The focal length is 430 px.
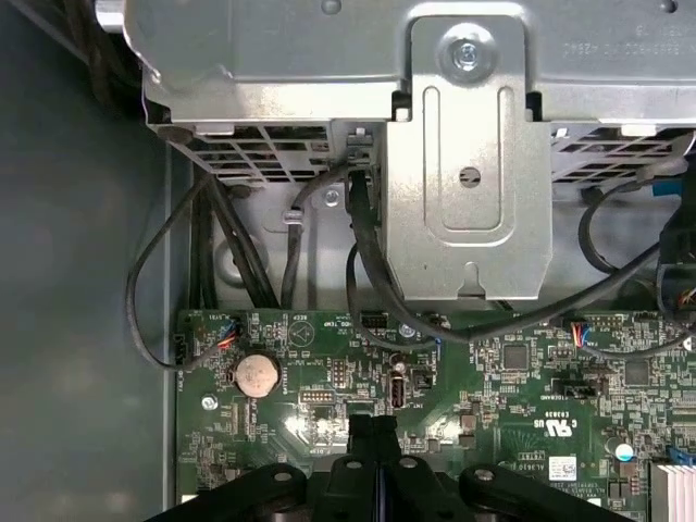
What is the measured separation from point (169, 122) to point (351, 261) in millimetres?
108

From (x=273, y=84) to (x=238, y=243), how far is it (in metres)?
0.102

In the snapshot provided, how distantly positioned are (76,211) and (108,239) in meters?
0.020

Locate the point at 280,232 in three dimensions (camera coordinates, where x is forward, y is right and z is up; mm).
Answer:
(226, -34, 18)

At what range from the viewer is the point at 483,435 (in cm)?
20.4

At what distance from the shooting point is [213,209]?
0.731 feet

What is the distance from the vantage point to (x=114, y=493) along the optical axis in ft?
0.519

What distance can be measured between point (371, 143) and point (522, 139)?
0.047 meters

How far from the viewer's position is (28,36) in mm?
114

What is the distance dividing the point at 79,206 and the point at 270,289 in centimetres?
9.9

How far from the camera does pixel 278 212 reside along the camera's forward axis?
0.743 feet

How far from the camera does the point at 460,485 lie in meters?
0.106

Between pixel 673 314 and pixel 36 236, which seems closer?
pixel 36 236

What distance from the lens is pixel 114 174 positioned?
158mm

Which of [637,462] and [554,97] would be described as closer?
[554,97]

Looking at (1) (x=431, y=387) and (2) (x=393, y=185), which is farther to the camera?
(1) (x=431, y=387)

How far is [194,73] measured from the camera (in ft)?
0.422

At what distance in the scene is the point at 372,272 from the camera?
13.8cm

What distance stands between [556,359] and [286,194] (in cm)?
15.6

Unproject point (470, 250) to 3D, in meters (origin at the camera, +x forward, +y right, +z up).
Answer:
(0.125, 0.036, 0.004)

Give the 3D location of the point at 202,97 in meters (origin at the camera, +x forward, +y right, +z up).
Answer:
(0.129, -0.043, 0.051)
